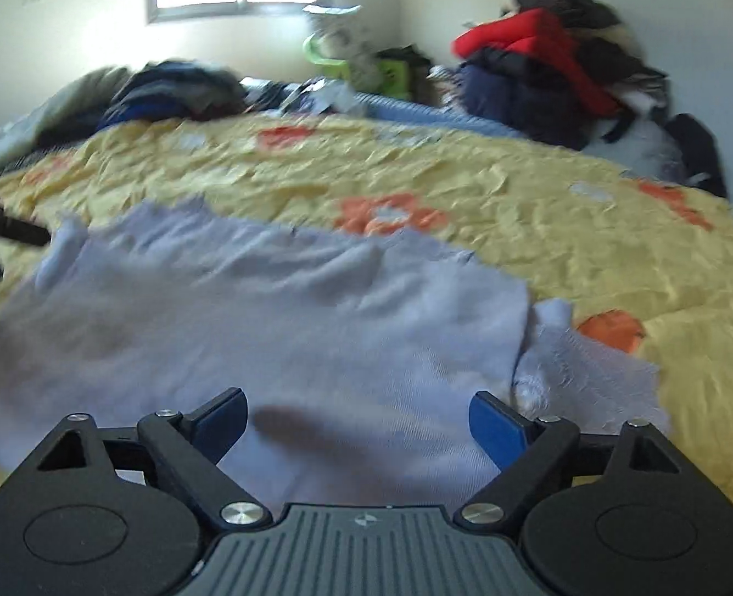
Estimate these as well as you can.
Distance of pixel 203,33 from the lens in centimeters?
It's 174.1 cm away.

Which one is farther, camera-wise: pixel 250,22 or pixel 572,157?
Pixel 250,22 lies farther out.

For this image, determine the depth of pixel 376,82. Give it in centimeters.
Estimated at 209.3 cm.

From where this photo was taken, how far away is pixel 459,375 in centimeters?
I'd estimate 19.0 cm.

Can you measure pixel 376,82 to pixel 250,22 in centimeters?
It's about 81.7 cm.

